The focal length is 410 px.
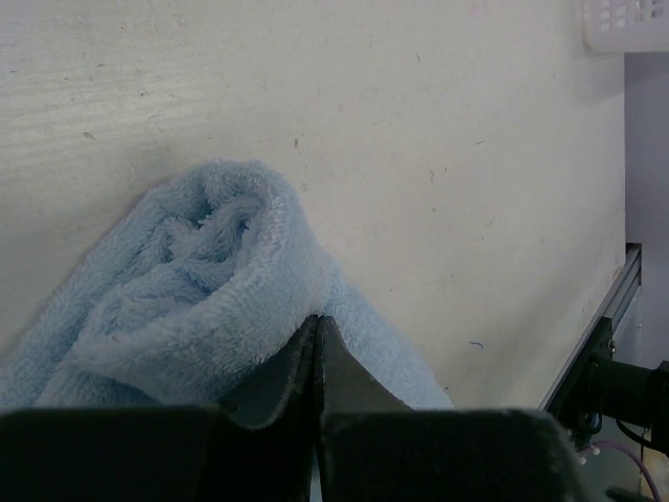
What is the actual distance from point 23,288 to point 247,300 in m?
0.063

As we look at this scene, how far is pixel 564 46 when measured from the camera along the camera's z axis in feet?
1.220

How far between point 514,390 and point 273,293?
315mm

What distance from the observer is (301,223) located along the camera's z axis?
0.128m

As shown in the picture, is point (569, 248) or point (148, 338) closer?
point (148, 338)

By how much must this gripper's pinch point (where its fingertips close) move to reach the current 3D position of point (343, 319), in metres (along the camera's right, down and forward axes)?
(0.009, -0.001, 0.000)

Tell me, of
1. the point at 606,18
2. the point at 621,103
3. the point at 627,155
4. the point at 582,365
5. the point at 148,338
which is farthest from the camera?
the point at 627,155

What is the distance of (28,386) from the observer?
0.362 ft

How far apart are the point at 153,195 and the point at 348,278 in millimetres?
99

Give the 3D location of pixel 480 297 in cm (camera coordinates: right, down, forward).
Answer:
(10.2, 3.2, 29.7)

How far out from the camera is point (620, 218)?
0.570 meters

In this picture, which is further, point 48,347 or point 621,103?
point 621,103

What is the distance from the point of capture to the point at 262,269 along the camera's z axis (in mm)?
113

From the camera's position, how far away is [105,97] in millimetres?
121

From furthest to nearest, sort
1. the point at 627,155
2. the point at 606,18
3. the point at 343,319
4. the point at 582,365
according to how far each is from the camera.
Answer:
the point at 627,155 > the point at 582,365 > the point at 606,18 > the point at 343,319

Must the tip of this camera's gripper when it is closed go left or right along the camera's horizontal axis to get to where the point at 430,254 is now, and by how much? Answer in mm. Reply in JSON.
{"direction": "right", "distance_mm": 62}

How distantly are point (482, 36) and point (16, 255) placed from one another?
0.930 feet

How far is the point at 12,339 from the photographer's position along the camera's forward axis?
11.0 centimetres

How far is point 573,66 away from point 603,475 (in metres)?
0.550

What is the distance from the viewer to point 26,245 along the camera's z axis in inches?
4.37

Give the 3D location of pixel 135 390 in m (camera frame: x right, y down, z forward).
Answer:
(-0.061, 0.040, 0.120)

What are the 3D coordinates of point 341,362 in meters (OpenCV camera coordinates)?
(0.000, 0.026, 0.100)

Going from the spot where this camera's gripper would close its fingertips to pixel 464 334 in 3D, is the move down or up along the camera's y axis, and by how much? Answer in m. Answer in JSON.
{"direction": "down", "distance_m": 0.032}

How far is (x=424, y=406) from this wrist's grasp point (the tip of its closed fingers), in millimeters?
56

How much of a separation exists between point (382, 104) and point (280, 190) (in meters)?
0.109

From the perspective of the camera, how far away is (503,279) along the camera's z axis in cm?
32.1

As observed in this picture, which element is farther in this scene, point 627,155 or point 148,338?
point 627,155
